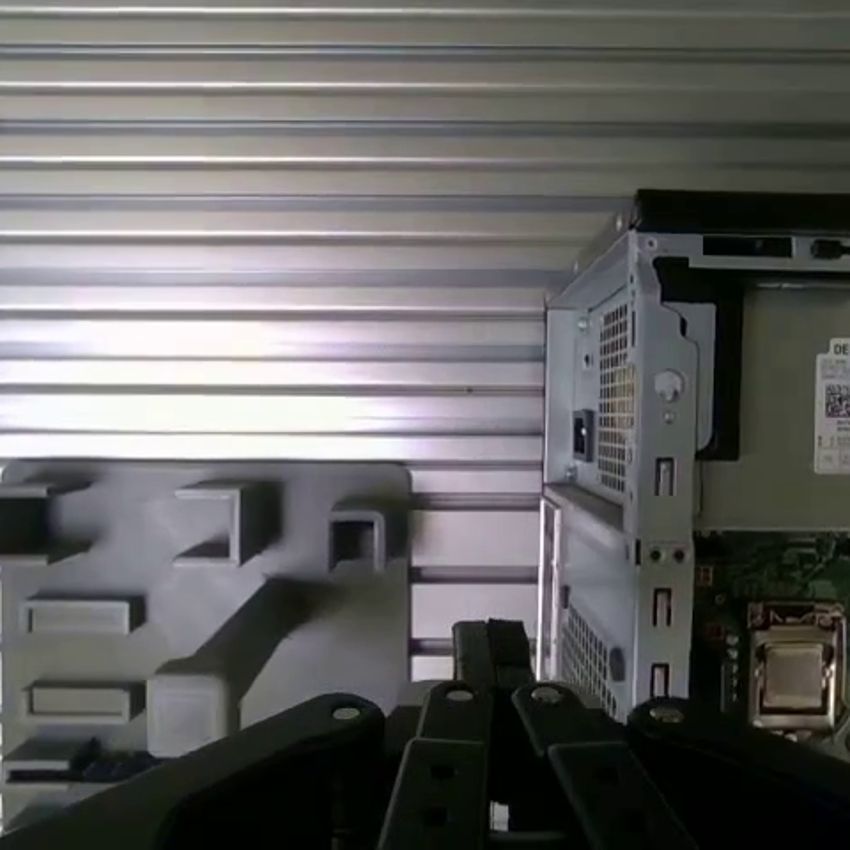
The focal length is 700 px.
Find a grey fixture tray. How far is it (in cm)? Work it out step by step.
Location: (185, 601)
Opposite edges: (2, 641), (406, 641)
Apparent size = 406 - 2 = 404 px
True size ≈ 21.6 cm
Distance = focal length · true size / apparent size = 700 · 21.6 / 404 = 37.4 cm
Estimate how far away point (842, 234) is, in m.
0.206
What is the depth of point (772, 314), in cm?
21.6
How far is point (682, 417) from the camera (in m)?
0.203
